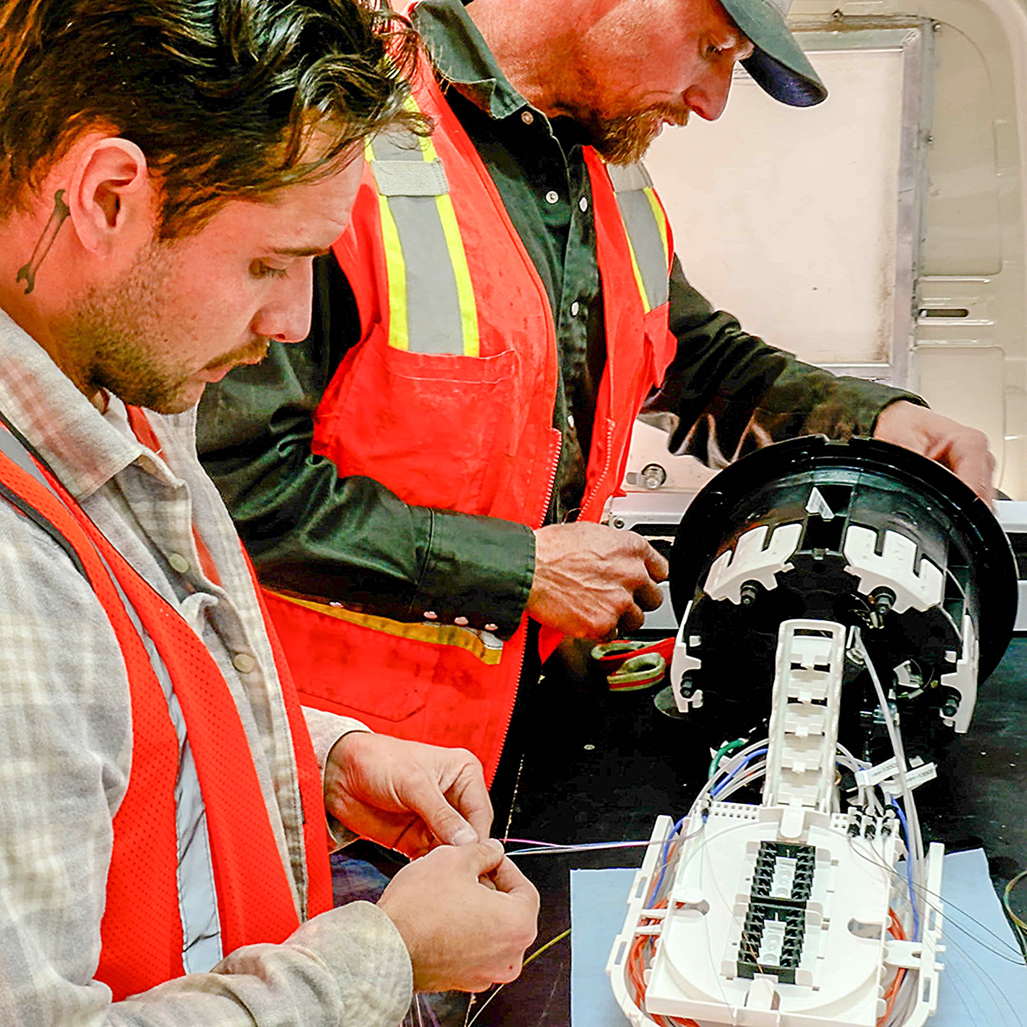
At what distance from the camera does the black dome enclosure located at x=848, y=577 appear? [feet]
Around 4.8 feet.

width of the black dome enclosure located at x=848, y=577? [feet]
Around 0.9 feet.

